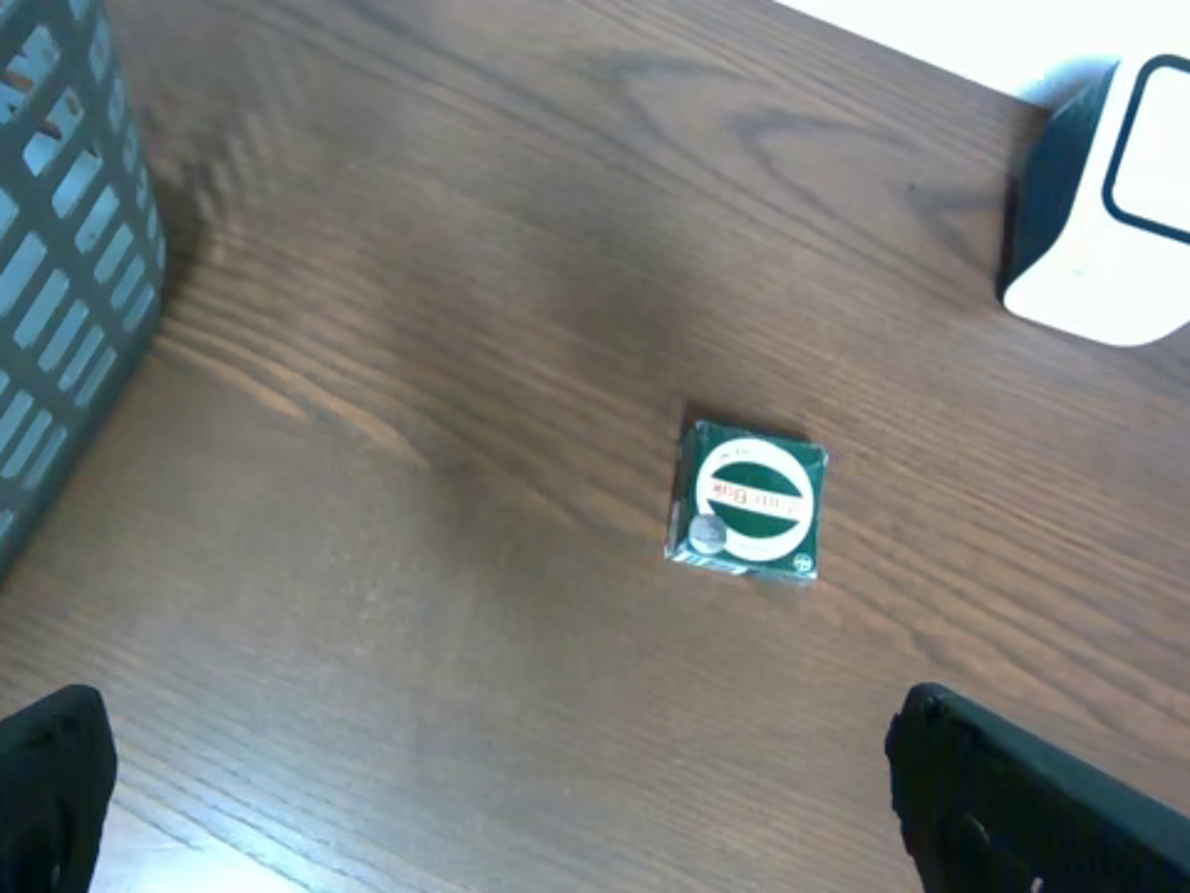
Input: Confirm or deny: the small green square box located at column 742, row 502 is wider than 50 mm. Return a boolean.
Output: True
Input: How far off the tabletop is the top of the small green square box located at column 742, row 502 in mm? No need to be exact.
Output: 28
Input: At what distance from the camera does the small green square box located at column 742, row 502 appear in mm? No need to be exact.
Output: 363
